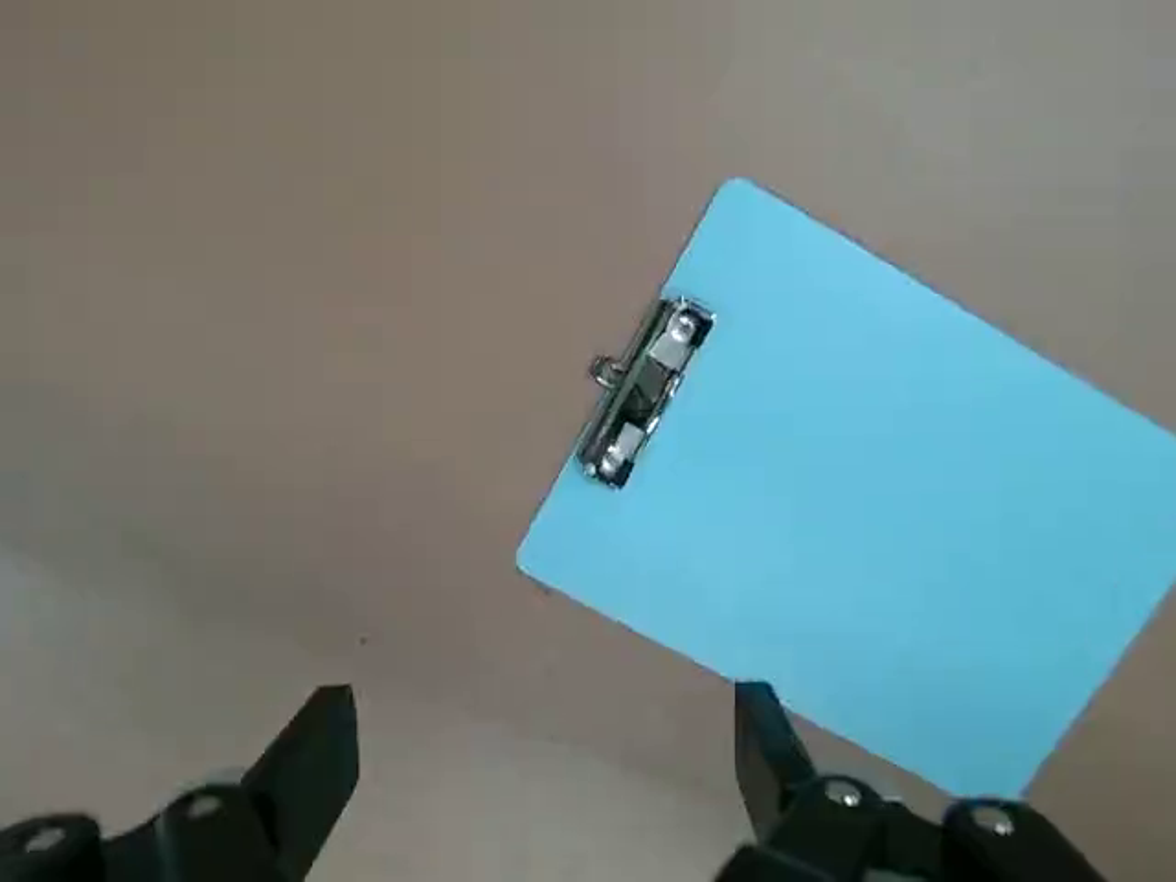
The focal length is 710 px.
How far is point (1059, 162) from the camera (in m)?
0.333
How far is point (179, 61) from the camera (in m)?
0.322
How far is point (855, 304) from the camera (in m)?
0.346
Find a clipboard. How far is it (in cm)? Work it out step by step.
Position in the image: (866, 515)
Opposite edges: (606, 359), (1114, 663)
Span in pixels = √((1114 − 606)² + (663 − 359)²) = 592 px
Actual span ≈ 31.7 cm
Depth = focal length × actual span / span in pixels = 710 × 31.7 / 592 = 38.0 cm
